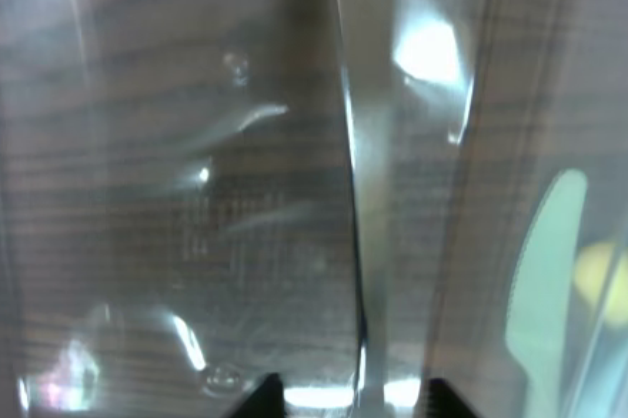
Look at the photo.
Operator: whats the distance to the thin metal fork at pixel (358, 403) from the gripper fingers
Tell me briefly.
Robot: Looks like 10.6 cm.
